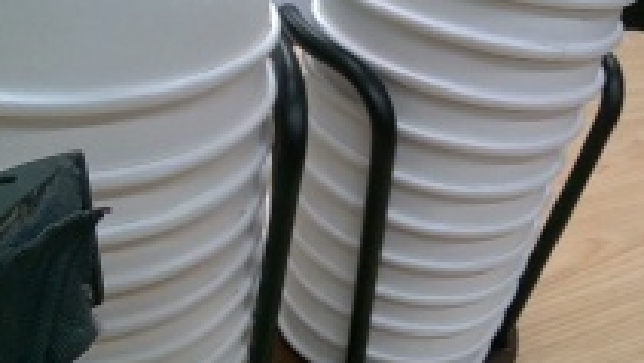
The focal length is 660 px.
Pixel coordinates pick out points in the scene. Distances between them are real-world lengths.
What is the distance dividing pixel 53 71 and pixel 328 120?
90 millimetres

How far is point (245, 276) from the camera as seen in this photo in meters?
0.172

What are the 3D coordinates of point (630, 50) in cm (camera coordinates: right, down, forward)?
(27.8, -11.8, 57.7)

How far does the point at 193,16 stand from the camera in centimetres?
11.7

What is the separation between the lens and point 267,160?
161mm

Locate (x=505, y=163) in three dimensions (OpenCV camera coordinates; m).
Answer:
(0.050, -0.005, 0.177)

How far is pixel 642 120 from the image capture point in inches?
18.21

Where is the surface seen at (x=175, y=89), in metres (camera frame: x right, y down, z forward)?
(-0.026, -0.016, 0.118)

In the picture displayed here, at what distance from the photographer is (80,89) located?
113 millimetres

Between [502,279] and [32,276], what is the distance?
0.542 feet

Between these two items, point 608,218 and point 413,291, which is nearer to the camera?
point 413,291

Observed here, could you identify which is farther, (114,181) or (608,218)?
(608,218)

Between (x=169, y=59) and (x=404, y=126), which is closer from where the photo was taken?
(x=169, y=59)

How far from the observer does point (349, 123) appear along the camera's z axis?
0.590 ft

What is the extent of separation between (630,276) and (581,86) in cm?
17.9

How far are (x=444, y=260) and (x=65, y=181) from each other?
13.2 cm

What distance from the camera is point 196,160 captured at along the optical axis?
5.08 inches

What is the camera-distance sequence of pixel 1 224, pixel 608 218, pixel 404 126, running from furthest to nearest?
pixel 608 218 → pixel 404 126 → pixel 1 224

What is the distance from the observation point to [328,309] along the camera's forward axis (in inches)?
8.52

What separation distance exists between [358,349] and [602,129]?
103mm

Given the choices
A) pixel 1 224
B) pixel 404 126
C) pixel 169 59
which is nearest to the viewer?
pixel 1 224

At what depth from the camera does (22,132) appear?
0.101 metres

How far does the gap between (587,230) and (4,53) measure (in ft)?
1.009
